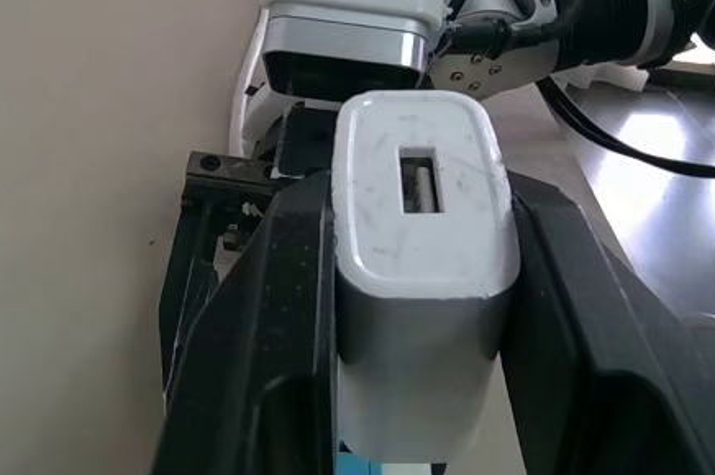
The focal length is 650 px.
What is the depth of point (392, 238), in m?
0.08
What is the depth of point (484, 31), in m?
0.26
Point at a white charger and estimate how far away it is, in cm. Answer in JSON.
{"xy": [418, 223], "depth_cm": 8.0}
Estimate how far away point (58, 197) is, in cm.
26.3
